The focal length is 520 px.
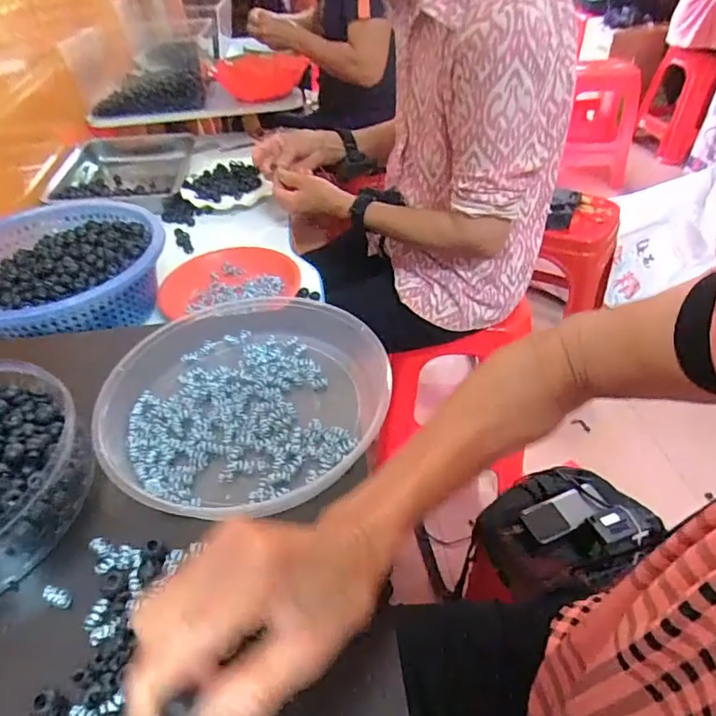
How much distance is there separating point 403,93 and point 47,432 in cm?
70.4

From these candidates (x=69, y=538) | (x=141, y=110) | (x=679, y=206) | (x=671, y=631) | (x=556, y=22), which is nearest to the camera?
(x=671, y=631)

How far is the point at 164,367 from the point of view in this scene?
19.24 inches

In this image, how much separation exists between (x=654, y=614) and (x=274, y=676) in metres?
0.194

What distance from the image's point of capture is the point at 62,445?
39.1cm

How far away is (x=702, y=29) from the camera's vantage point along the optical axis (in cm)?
202.8

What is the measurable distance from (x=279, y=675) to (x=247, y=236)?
81.3 centimetres

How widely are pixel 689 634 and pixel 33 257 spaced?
2.565ft

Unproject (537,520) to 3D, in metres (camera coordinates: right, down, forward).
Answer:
(0.263, 0.238, 0.760)

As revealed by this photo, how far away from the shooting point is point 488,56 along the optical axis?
23.08 inches

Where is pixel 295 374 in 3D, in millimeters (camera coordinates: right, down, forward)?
(-57, 15, 468)

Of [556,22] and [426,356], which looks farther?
[426,356]

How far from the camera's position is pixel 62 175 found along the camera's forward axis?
1180 mm

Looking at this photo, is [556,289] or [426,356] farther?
[556,289]

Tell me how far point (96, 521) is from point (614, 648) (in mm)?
352

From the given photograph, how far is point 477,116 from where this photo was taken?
0.637 meters

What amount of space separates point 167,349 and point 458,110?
18.41 inches

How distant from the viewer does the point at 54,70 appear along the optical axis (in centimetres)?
115.1

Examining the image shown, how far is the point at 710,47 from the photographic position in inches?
81.62

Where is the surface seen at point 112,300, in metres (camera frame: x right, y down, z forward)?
(-0.300, -0.071, 0.633)

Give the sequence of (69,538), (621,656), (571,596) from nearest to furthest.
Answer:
(621,656) → (69,538) → (571,596)

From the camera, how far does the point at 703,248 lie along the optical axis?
1.737 meters

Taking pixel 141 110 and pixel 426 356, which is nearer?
pixel 426 356
